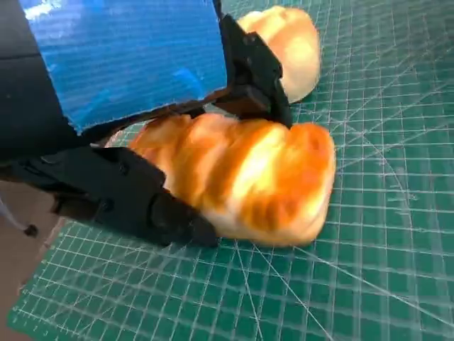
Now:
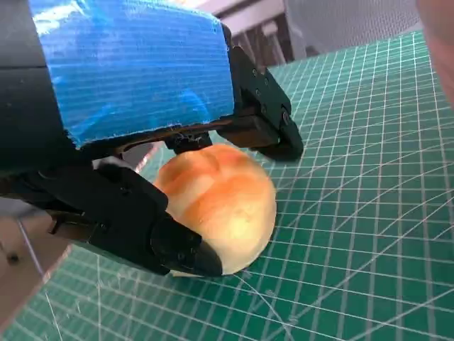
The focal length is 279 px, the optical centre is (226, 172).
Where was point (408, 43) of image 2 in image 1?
out of view
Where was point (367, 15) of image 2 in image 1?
out of view
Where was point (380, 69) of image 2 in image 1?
out of view
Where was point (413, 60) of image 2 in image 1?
out of view
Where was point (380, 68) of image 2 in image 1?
out of view
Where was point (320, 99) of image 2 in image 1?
out of view
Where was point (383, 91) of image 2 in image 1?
out of view
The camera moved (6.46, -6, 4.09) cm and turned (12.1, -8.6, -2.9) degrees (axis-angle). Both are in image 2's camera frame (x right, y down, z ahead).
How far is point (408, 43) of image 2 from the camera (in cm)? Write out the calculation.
Match in image 1: out of view, so can't triangulate
Estimated depth ≈ 24.4 cm
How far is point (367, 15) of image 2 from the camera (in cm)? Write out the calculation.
Match in image 1: out of view, so can't triangulate
Estimated depth ≈ 70.8 cm
